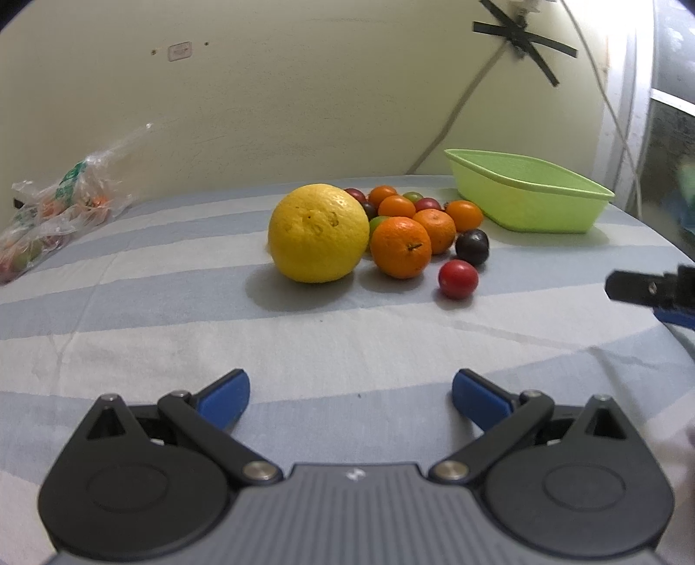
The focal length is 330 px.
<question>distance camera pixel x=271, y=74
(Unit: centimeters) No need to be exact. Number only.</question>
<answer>36</answer>
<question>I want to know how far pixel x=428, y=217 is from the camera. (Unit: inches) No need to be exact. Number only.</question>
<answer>10</answer>
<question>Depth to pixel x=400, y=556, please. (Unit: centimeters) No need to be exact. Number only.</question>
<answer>4</answer>
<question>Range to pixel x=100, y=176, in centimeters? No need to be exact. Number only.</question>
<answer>34</answer>
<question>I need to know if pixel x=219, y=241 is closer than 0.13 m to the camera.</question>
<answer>no</answer>
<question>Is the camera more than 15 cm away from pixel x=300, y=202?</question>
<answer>yes</answer>
